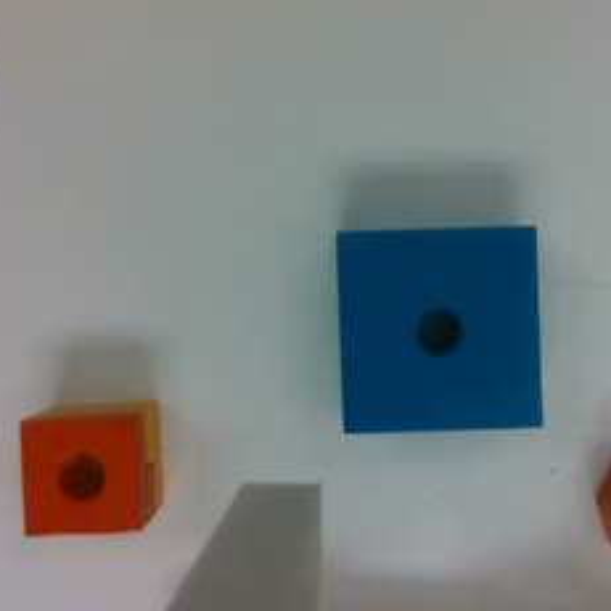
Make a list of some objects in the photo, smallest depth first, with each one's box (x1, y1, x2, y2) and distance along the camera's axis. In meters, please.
1. blue square block: [339, 227, 542, 434]; 0.294 m
2. orange cube block: [21, 402, 164, 537]; 0.297 m
3. yellow block: [34, 399, 164, 510]; 0.298 m

